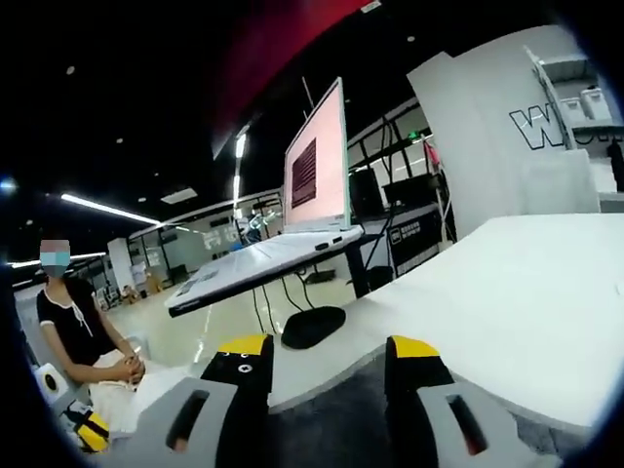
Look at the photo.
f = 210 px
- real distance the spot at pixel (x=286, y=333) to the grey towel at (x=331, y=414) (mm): 162
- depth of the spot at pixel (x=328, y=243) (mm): 245
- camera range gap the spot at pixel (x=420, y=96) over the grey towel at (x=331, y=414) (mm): 1812
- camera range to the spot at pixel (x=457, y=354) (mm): 150
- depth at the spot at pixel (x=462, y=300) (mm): 237
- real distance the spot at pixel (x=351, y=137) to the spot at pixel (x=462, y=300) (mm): 4775
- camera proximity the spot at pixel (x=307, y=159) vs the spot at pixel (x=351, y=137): spot at pixel (x=307, y=159)
